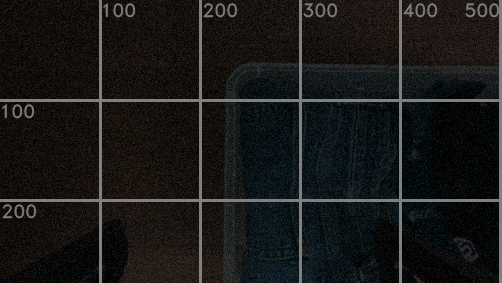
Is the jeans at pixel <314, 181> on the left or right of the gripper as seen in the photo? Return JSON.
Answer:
{"answer": "right"}
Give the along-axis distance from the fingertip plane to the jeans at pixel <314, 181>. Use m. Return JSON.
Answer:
{"answer_m": 0.152}
